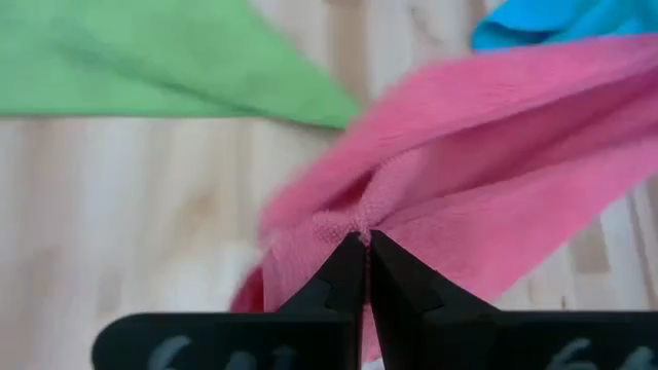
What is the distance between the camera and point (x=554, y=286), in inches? 11.8 in
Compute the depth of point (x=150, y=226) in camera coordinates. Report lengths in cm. 25.9 cm
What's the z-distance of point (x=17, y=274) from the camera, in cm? 23.8 cm
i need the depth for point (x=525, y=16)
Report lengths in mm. 332 mm
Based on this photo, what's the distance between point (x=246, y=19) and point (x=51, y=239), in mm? 236 mm
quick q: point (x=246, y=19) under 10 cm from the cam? no
